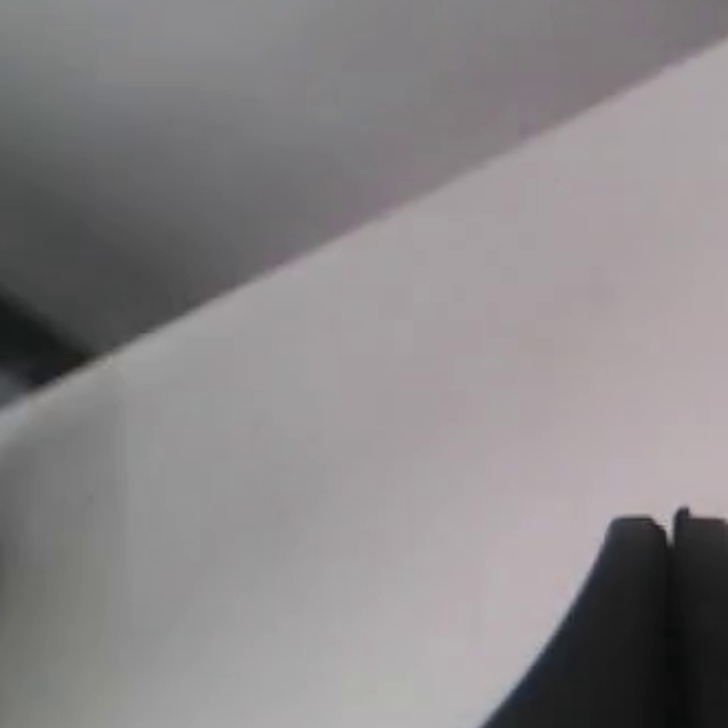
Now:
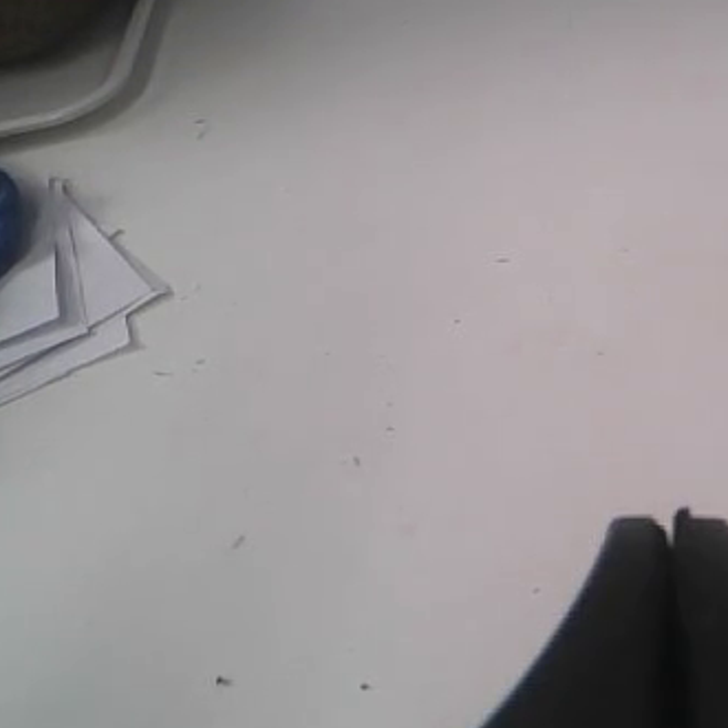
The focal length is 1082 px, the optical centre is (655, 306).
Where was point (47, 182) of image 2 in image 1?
out of view
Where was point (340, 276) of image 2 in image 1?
out of view
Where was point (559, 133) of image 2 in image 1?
out of view
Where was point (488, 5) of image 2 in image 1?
[288, 554]
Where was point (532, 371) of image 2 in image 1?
out of view
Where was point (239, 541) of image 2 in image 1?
out of view
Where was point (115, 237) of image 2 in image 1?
out of view
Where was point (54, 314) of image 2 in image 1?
out of view
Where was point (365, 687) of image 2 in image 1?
out of view
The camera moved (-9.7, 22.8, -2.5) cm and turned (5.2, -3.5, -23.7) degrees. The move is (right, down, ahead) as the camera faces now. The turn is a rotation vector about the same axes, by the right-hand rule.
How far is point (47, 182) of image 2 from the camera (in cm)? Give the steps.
In image 1: out of view, so can't triangulate
Depth by eye ~ 44.9 cm
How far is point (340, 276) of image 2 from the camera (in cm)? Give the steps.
In image 1: out of view, so can't triangulate
Depth by eye ~ 38.2 cm
